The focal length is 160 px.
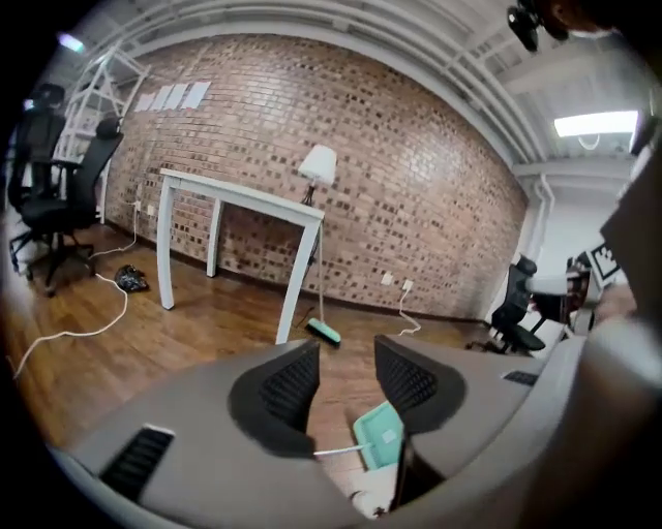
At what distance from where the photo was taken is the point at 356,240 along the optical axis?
123.1 centimetres

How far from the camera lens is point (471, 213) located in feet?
4.281

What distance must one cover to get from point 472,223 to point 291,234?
5.949 ft

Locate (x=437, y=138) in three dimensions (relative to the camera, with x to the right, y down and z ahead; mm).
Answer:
(896, -1108, 1044)

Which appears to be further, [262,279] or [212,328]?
[262,279]

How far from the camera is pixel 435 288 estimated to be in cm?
150.7

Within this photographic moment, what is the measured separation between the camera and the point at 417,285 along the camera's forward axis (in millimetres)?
1452

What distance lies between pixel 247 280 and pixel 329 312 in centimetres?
72.3

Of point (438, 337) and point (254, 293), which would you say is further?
point (438, 337)

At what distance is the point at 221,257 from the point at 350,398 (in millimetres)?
1306

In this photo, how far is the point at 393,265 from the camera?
1344 mm

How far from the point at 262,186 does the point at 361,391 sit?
4.609ft

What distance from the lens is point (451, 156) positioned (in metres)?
1.106

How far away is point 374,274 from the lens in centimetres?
134.3

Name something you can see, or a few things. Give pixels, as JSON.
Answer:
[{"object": "dustpan", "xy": [380, 435]}]

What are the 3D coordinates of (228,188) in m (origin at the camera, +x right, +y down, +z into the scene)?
(-0.408, -0.273, 0.481)

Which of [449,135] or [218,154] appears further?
[449,135]

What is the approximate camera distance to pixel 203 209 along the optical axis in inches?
37.79
